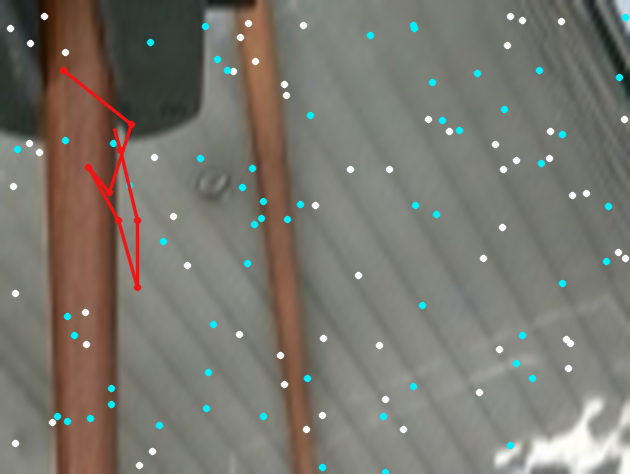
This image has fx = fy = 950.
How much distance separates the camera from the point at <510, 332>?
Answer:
Around 24.0 cm.
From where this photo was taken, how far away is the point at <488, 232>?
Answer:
Around 22.5 cm.
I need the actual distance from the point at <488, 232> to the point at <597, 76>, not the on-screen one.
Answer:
Around 4.4 cm.
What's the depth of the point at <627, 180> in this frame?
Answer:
Around 21.7 cm.
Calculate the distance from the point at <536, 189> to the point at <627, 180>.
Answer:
Around 1.9 cm.
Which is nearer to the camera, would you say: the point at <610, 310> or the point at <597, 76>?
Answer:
The point at <597, 76>.
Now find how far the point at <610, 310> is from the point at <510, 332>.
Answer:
Around 2.3 cm.
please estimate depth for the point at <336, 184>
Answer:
Around 21.6 cm.
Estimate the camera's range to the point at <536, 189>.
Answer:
Around 22.0 cm.
